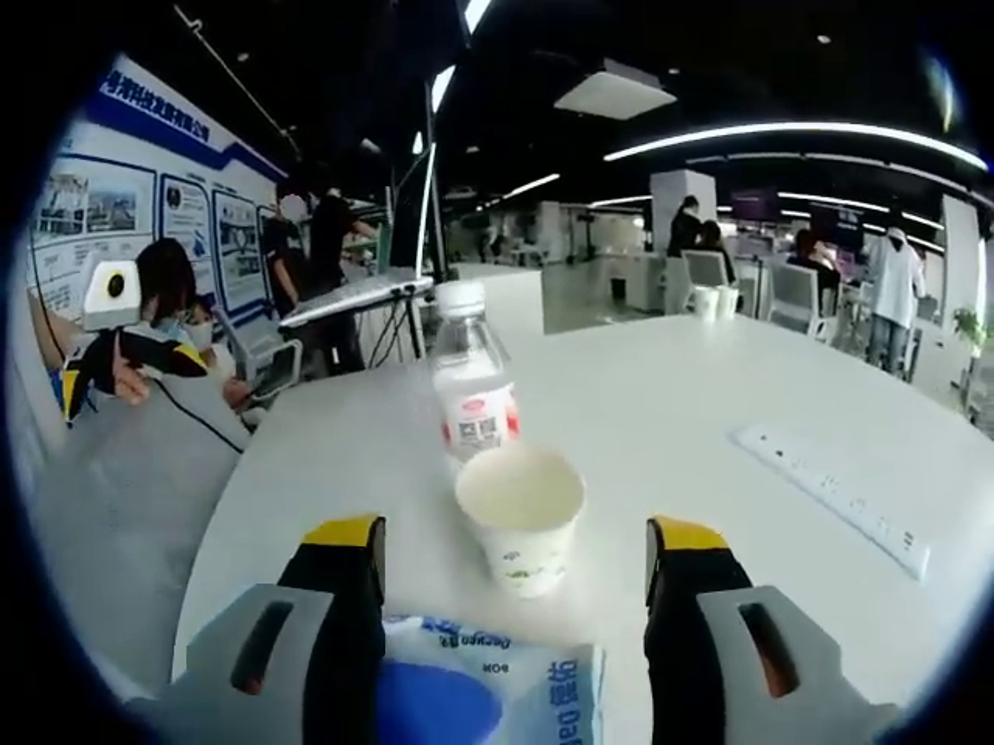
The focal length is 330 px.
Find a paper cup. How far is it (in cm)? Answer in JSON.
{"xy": [519, 492], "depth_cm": 16.8}
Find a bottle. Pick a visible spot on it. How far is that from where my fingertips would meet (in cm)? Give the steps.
Where the fingertips would meet: pixel (539, 512), depth ~ 12.8 cm
Bottle: pixel (471, 379), depth ~ 20.2 cm
Forward = object depth - fingertip depth = 20.2 - 12.8 = 7.4 cm
Right of the fingertips ~ -3.7 cm
Down from the fingertips ~ -5.5 cm
Straight-line distance = sqrt(forward**2 + right**2 + down**2) = sqrt(7.4**2 + (-3.7)**2 + (-5.5)**2) = 9.9 cm
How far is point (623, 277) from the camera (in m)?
4.36
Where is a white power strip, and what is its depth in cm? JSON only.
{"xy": [774, 449], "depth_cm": 27.1}
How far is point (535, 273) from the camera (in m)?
1.97
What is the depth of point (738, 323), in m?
0.73
